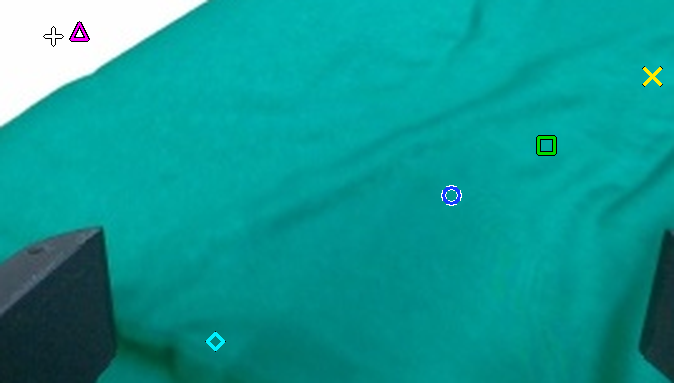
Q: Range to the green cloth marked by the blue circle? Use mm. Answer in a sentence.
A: The image puts the green cloth marked by the blue circle at a depth of 158 millimeters.
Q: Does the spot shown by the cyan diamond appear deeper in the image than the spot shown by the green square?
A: no
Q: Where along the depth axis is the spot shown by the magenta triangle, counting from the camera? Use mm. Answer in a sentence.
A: From the viewpoint of this photo, the spot shown by the magenta triangle is 186 millimeters away.
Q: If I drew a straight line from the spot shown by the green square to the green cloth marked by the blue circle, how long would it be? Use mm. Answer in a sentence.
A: Going straight from the spot shown by the green square to the green cloth marked by the blue circle covers 37 millimeters.
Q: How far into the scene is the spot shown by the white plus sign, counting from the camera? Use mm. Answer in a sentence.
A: The estimated depth of the spot shown by the white plus sign from the camera is 184 millimeters.
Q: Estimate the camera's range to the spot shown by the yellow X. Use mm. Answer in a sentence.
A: The depth of the spot shown by the yellow X is 186 millimeters.
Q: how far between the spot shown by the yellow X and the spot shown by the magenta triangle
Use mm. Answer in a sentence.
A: The estimated distance from the spot shown by the magenta triangle to the spot shown by the yellow X is 195 millimeters.
